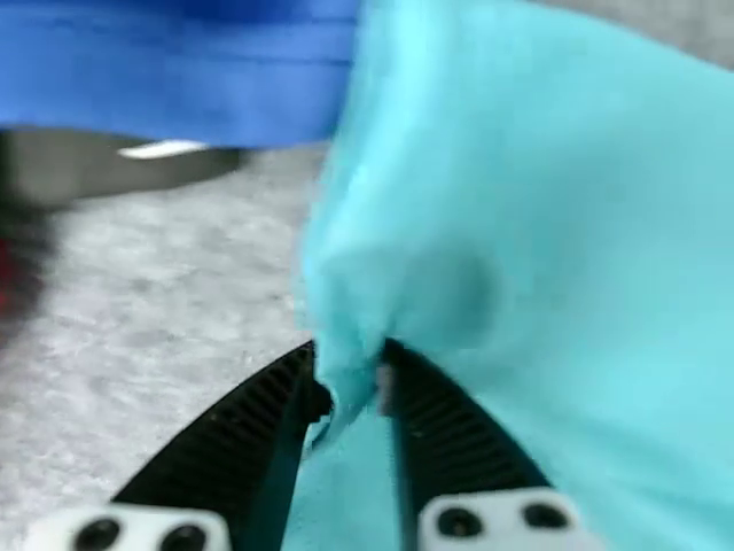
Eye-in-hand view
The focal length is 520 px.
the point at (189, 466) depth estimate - 87 mm.
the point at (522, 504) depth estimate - 76 mm.
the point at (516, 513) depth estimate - 75 mm.
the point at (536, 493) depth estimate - 78 mm.
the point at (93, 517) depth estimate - 73 mm.
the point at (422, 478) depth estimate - 85 mm.
